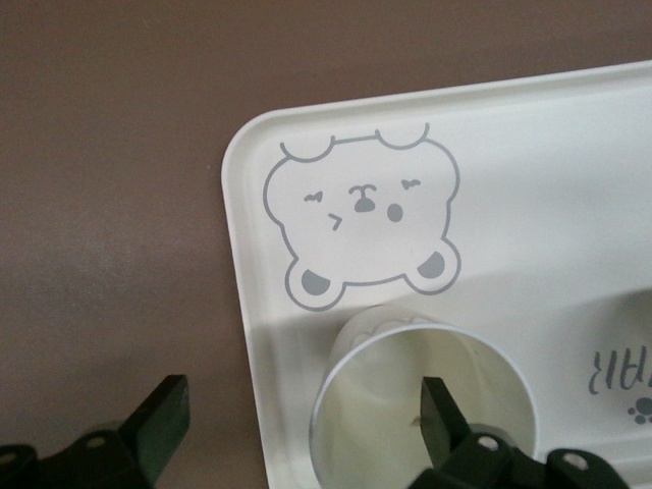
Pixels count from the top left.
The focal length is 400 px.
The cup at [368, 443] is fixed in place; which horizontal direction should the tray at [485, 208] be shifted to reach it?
left

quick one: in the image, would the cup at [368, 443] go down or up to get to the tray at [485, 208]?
up

